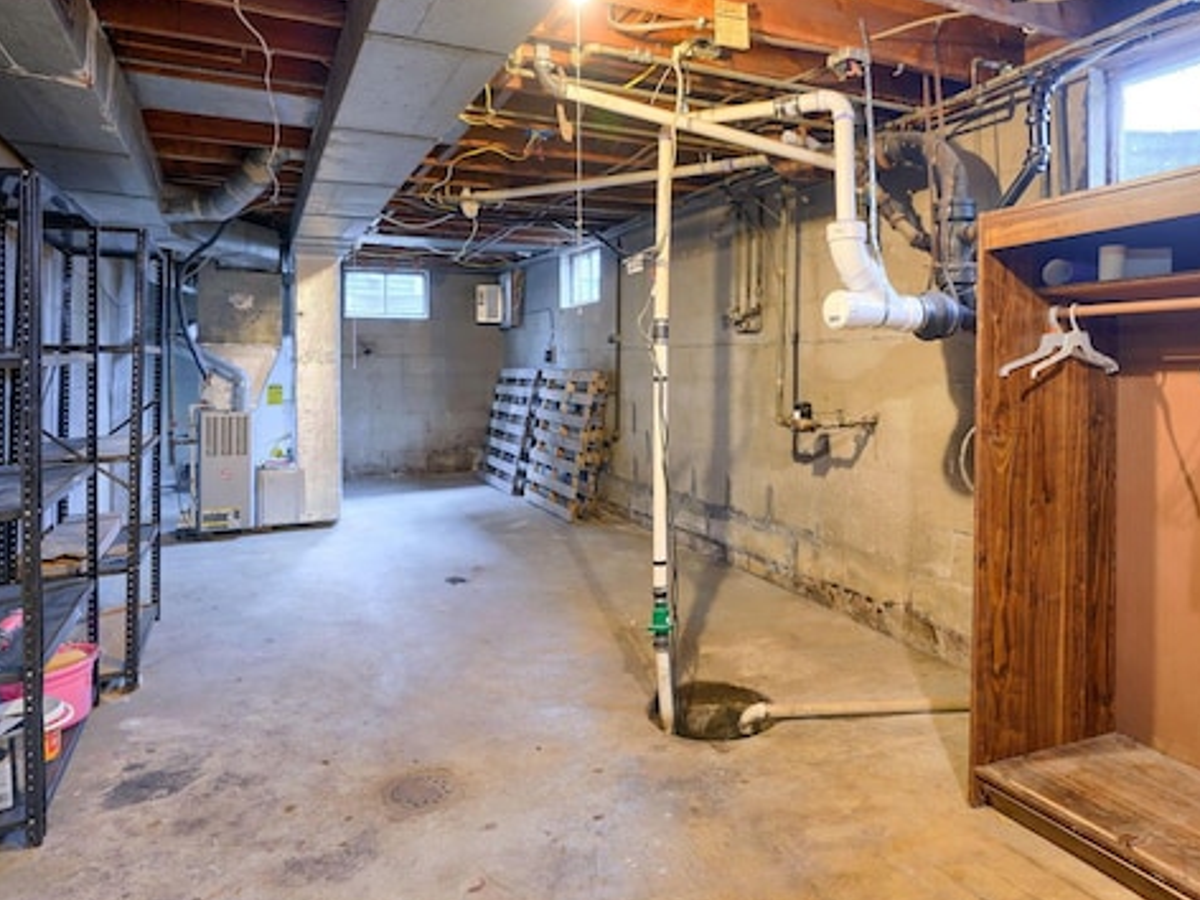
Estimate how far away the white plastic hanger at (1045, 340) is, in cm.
219.7
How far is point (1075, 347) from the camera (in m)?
2.215
